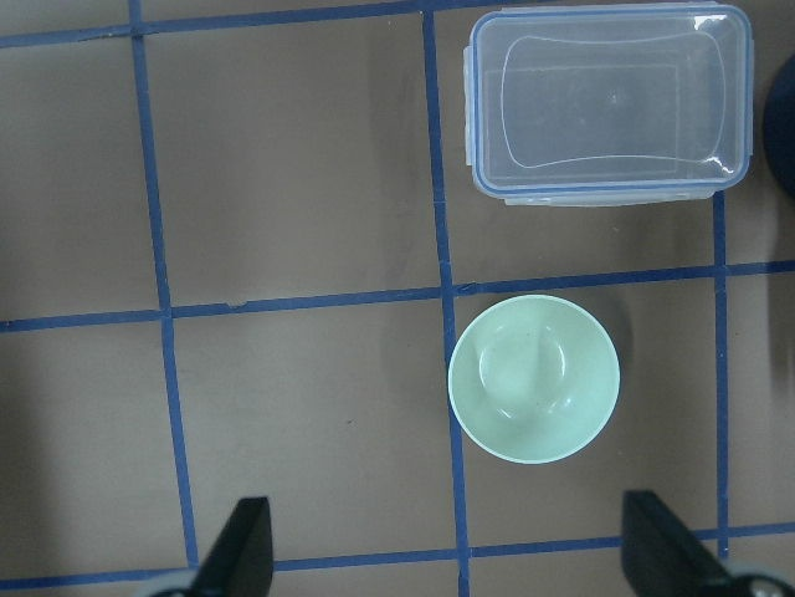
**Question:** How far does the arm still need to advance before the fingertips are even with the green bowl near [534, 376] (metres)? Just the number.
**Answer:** 0.336

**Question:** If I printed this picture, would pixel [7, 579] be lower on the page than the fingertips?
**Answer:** yes

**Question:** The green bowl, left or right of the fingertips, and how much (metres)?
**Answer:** 0.101 to the right

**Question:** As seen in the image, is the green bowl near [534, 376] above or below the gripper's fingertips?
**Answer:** above

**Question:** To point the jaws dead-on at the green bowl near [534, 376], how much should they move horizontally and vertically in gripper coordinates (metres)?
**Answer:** 0.101 to the right / 0.043 down

